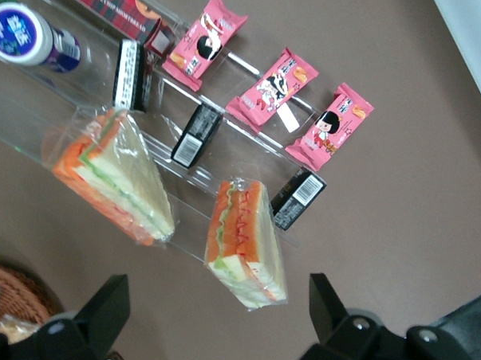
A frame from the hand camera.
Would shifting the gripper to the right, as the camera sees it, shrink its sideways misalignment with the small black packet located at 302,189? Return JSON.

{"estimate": "yes"}

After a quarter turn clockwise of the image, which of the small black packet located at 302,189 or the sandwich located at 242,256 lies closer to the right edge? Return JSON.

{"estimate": "the small black packet"}

